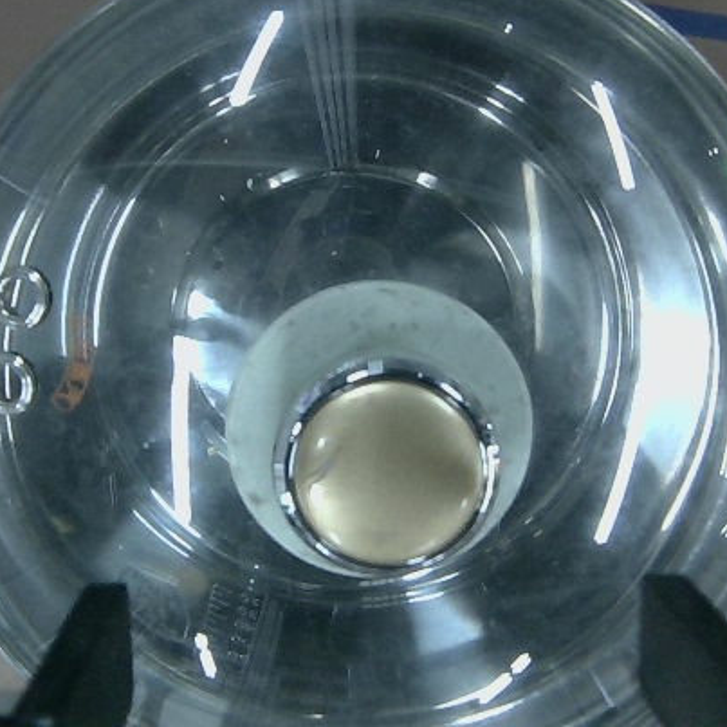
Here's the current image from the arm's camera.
[request] Along the line the hand is pointing, how far ahead of the fingertips does the lid lie?
[reply] Around 28 millimeters.
[request] need the TCP aimed at the lid, camera frame up or down?
[reply] Up.
[request] How big is the sideways gap from the hand to the lid, and which way?
[reply] Left: 2 millimeters.
